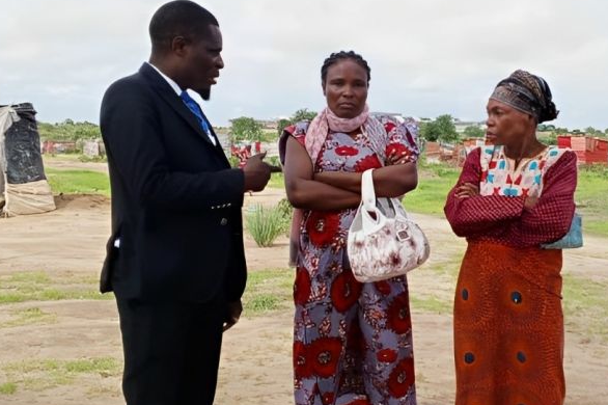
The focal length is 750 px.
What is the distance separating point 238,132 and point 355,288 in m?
49.0

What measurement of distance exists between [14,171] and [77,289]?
370 inches

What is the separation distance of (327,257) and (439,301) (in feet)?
15.8

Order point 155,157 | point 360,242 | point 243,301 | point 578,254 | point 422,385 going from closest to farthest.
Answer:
point 155,157 → point 360,242 → point 422,385 → point 243,301 → point 578,254

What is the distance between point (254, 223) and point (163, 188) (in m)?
9.80

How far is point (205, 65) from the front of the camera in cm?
243

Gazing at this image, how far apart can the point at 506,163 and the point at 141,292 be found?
1.56 m

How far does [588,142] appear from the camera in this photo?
35.6 metres

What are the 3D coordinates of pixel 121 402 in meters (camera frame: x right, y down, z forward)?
(-1.05, 1.15, 4.33)

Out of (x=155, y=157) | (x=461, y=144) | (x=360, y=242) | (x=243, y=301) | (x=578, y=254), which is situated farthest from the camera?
(x=461, y=144)

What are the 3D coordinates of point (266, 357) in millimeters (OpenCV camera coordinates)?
(-271, 1111, 5374)

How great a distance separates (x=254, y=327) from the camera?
6.35 m

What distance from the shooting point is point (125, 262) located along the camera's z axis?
7.65ft

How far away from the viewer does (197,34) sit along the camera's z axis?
2394 millimetres

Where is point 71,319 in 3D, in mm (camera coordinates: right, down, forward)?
(-2089, 1047, 6759)

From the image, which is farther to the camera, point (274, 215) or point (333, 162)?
point (274, 215)

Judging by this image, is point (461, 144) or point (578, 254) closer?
point (578, 254)

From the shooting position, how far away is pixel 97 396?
445 centimetres

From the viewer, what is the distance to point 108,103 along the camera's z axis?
2.29 meters

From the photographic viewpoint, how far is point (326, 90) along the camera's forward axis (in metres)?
3.09

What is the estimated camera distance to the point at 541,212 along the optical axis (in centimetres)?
280

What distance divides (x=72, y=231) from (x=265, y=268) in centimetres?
583
